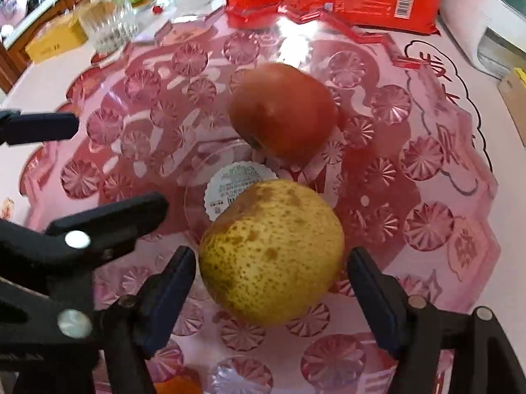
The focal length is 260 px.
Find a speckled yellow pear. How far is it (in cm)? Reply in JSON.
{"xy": [271, 253], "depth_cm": 9.2}
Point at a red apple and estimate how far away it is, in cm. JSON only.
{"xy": [280, 110], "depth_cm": 12.9}
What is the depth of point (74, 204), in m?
0.127
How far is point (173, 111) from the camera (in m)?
0.190
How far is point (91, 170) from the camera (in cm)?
14.3
